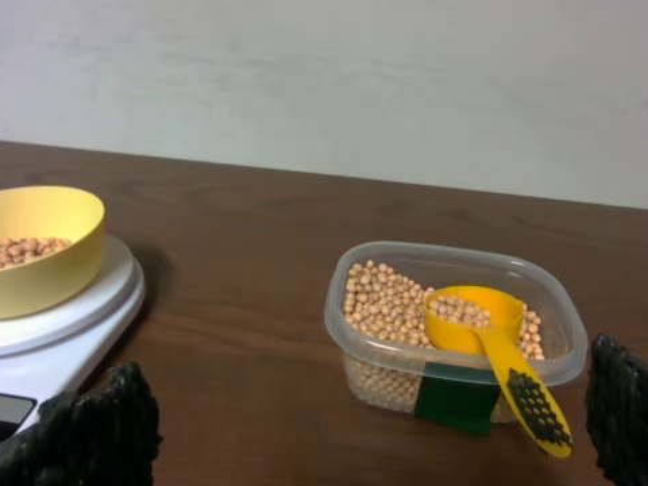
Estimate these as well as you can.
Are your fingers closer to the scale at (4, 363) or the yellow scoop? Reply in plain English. Of the scale and the yellow scoop, the one closer to the gripper's fingertips is the yellow scoop.
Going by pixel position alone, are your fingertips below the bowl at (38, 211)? Yes.
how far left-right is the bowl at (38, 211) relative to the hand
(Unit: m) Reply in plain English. Lining my fingers up with the bowl at (38, 211) takes a sideways move of 0.253 m left.
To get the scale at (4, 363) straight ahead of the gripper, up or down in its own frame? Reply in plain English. For pointing at the scale at (4, 363), the required vertical shift in the gripper's own frame is down.
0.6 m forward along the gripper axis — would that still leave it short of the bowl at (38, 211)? No.
